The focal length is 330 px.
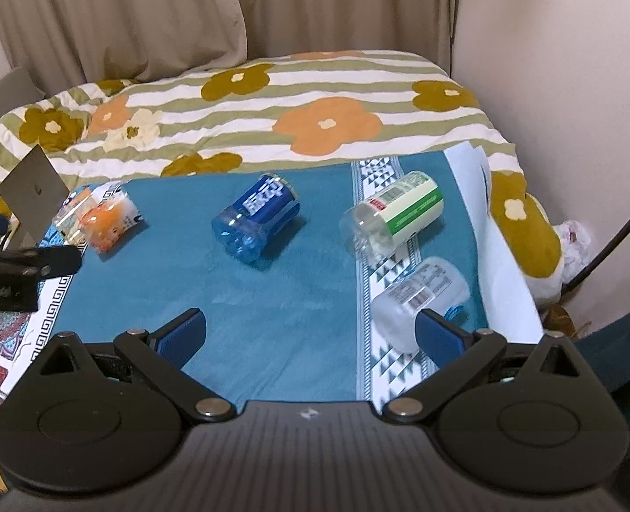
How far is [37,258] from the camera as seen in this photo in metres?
0.113

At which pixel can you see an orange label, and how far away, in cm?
(103, 216), 36.6 cm

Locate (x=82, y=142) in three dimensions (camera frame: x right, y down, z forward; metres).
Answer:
(-0.901, -0.428, 0.977)

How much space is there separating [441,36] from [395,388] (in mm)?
1415

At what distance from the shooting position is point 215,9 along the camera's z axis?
100.2 centimetres

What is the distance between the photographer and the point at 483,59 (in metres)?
0.916

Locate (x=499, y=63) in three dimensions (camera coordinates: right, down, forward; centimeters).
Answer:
(62.1, -62.6, 82.1)

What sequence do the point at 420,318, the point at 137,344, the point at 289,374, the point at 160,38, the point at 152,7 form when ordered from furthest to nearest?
1. the point at 160,38
2. the point at 152,7
3. the point at 289,374
4. the point at 420,318
5. the point at 137,344

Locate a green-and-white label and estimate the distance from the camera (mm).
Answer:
[392,216], 313 mm

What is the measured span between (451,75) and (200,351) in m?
1.470

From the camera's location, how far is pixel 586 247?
0.586 meters

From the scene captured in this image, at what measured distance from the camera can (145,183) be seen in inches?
18.90

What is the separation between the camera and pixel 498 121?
0.940m

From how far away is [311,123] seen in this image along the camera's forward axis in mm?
845

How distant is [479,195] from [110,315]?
1.539 feet

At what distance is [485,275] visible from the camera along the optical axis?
0.926 ft

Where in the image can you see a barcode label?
(419, 302)

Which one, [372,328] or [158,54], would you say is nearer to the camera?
[372,328]

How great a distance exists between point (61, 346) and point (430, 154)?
1.609 feet

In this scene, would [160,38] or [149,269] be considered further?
[160,38]
